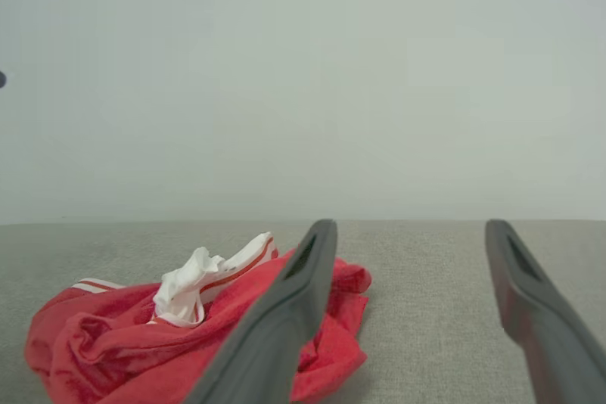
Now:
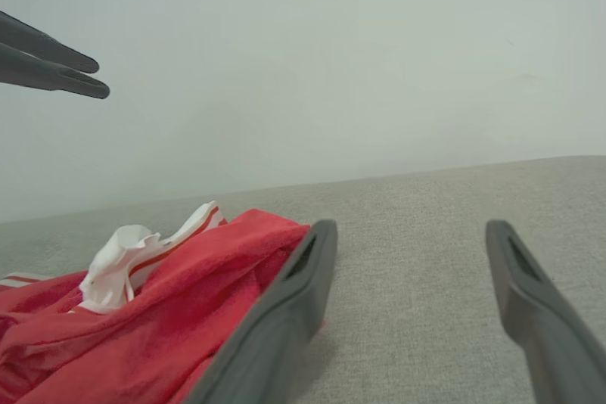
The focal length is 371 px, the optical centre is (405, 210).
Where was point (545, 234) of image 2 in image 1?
[565, 295]
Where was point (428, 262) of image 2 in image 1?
[457, 310]
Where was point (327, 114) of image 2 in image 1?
[365, 156]
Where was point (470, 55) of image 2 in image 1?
[503, 117]
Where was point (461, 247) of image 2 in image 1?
[487, 299]
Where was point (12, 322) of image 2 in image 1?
[104, 326]
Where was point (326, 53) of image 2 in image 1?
[372, 102]
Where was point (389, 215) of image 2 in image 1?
[420, 260]
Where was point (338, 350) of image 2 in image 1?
[374, 384]
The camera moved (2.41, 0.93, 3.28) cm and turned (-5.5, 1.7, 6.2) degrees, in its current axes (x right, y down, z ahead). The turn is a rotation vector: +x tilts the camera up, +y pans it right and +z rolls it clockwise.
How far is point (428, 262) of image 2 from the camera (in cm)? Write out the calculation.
Match in image 1: (457, 310)
Lens distortion: small
Without the rotation = (457, 310) rotated by (5.5, -1.7, -6.2) degrees = (453, 267)
Shift in x = 453 − 428 = 25 px
Pixels from centre = 453 − 405 = 48 px
Depth = (focal length × move right − pixels from centre × move ahead) ÷ shift = (371 × 2.41 − 48 × 3.28) ÷ 25 = (894.11 − 157.44) ÷ 25 = 736.67 ÷ 25 = 29.5 cm
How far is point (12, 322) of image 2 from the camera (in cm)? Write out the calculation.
Match in image 1: (104, 326)
Lens distortion: too large to triangulate
Depth ≈ 17.3 cm
